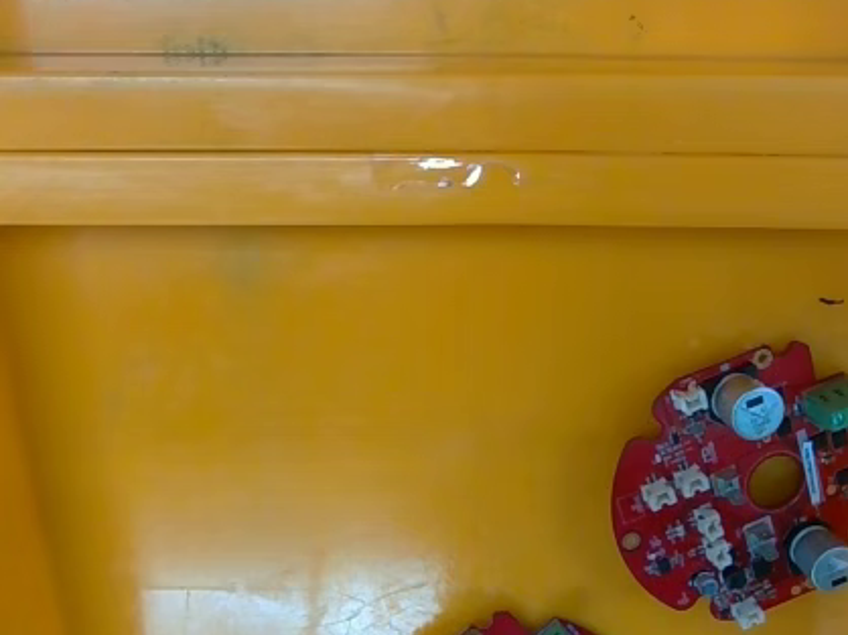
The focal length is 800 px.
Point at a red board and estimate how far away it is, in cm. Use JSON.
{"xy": [668, 556], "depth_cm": 25.5}
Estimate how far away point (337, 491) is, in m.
0.26
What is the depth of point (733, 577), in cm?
25.9
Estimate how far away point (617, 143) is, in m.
0.16
